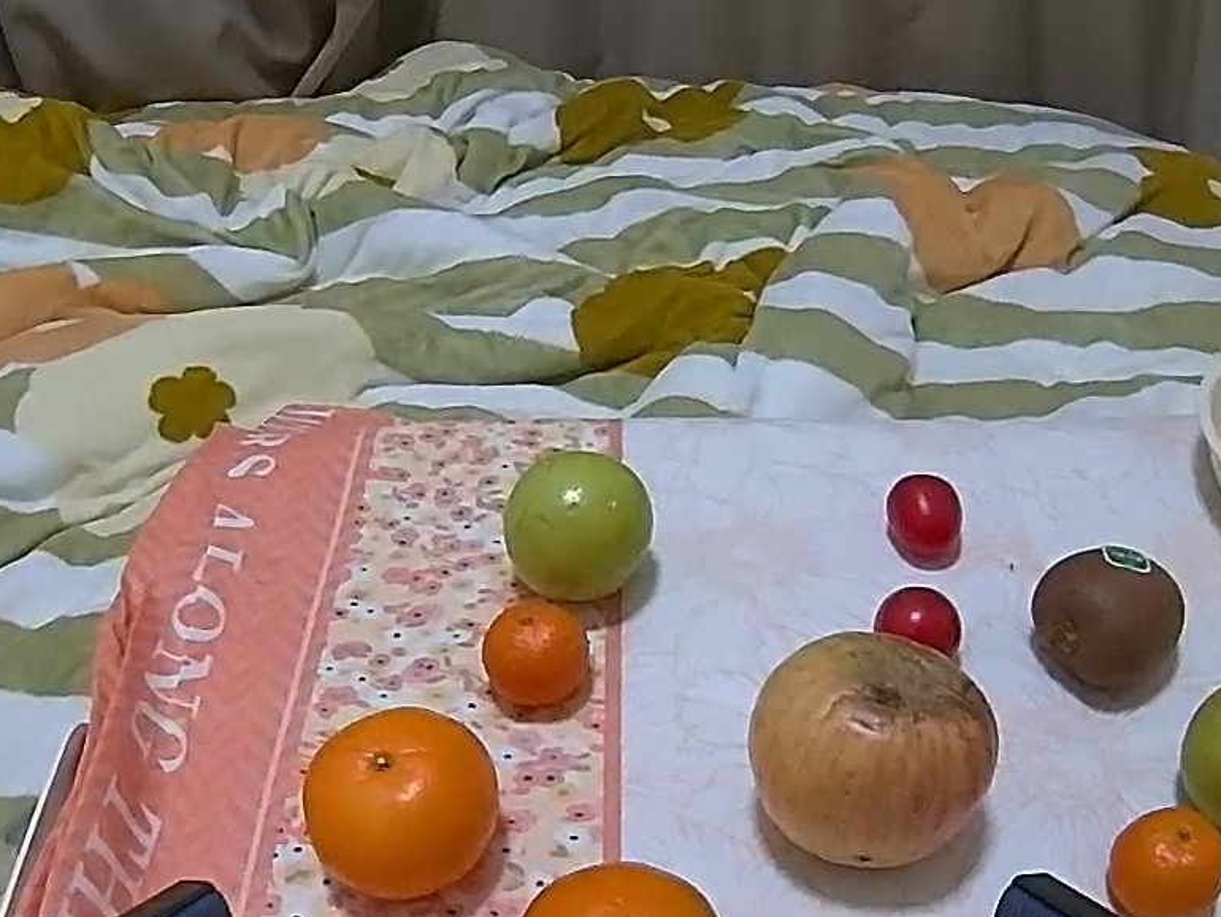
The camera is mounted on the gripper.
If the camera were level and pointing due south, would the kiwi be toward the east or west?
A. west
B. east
A. west
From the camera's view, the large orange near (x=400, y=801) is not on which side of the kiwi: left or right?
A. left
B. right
B. right
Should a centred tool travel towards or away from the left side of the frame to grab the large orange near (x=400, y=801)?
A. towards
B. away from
A. towards
